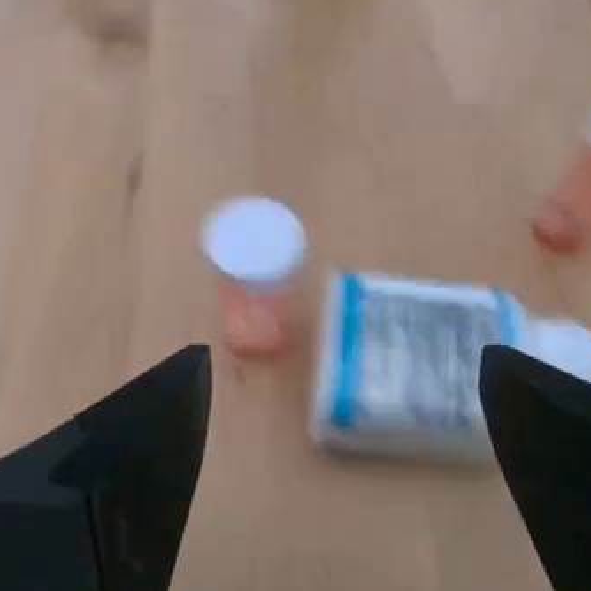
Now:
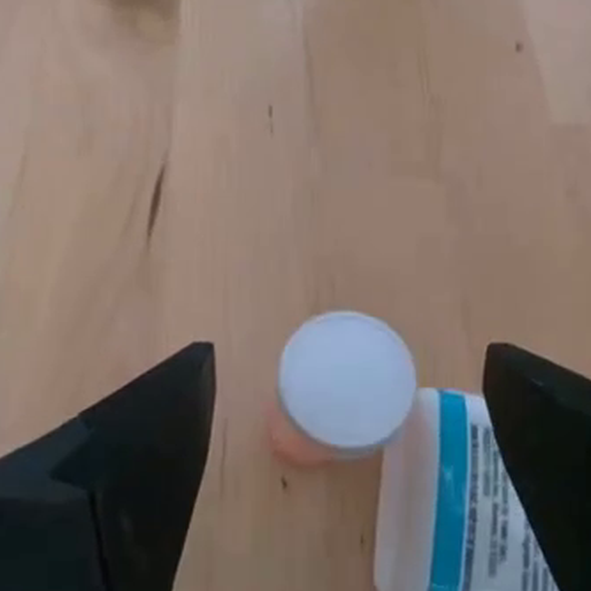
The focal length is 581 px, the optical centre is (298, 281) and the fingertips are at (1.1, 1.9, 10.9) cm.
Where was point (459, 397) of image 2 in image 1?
[357, 277]
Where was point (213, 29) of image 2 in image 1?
[178, 51]
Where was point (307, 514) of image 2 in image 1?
[260, 406]
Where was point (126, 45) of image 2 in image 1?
[109, 69]
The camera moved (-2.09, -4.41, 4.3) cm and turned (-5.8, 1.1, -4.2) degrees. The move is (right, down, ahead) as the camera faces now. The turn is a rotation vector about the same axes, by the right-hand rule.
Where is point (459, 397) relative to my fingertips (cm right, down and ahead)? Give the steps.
In image 1: (357, 277)
Lens distortion: small
Corrected for the turn = (357, 277) rotated by (5.8, -1.1, 4.2) degrees = (348, 222)
Parallax in y = 222 - 397 = -175 px
Pixels from centre = 222 - 281 = -59 px
Depth = (focal length * move down - pixels from centre * move ahead) / parallax = (581 * (-4.41) - (-59) * 4.3) / (-175) = (-2562.21 - (-253.7)) / (-175) = -2308.51 / (-175) = 13.2 cm
Right of the camera = (x - centre x) * depth / focal length = (459 - 298) * 13.2 / 581 = 3.7 cm
Down from the camera = (y - centre y) * depth / focal length = (397 - 281) * 13.2 / 581 = 2.6 cm
Offset = (right, down, depth) - fingertips = (3.7, 2.6, 13.2) - (1.1, 1.9, 10.9) = (2.6, 0.7, 2.3) cm
Is that point where the fingertips would close? no
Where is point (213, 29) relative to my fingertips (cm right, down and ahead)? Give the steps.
In image 1: (178, 51)
Lens distortion: small
Corrected for the turn = (178, 51) rotated by (5.8, -1.1, 4.2) degrees = (181, -30)
Parallax in y = -30 - 29 = -59 px
Pixels from centre = -30 - 281 = -311 px
Depth = (focal length * move down - pixels from centre * move ahead) / parallax = (581 * (-4.41) - (-311) * 4.3) / (-59) = (-2562.21 - (-1337.3)) / (-59) = -1224.91 / (-59) = 20.8 cm
Right of the camera = (x - centre x) * depth / focal length = (213 - 298) * 20.8 / 581 = -3.0 cm
Down from the camera = (y - centre y) * depth / focal length = (29 - 281) * 20.8 / 581 = -9.0 cm
Offset = (right, down, depth) - fingertips = (-3.0, -9.0, 20.8) - (1.1, 1.9, 10.9) = (-4.1, -10.9, 9.9) cm
Is that point where the fingertips would close? no
